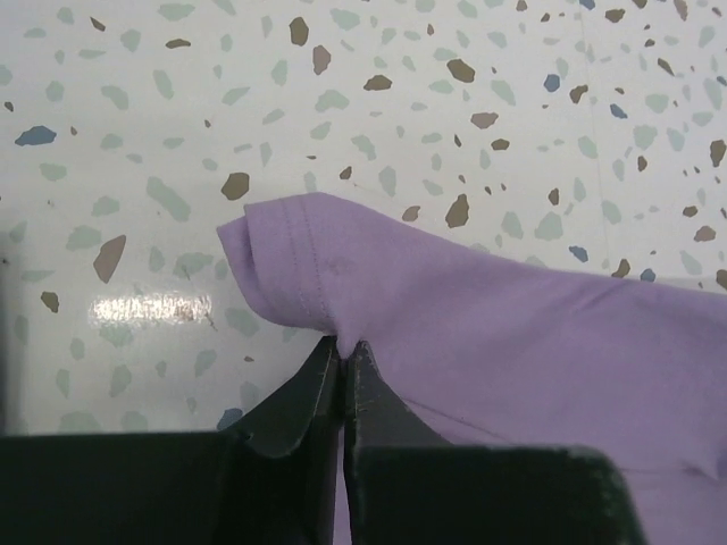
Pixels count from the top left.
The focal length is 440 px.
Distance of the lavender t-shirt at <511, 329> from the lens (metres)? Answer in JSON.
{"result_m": 0.27}
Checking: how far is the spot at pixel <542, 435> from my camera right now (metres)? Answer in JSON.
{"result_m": 0.27}
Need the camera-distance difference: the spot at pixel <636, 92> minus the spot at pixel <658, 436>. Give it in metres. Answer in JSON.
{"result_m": 0.05}
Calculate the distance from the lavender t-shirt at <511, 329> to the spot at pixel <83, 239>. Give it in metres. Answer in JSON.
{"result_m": 0.25}
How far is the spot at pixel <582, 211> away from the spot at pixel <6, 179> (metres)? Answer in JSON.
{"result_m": 0.35}
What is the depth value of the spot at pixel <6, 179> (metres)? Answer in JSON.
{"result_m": 0.24}
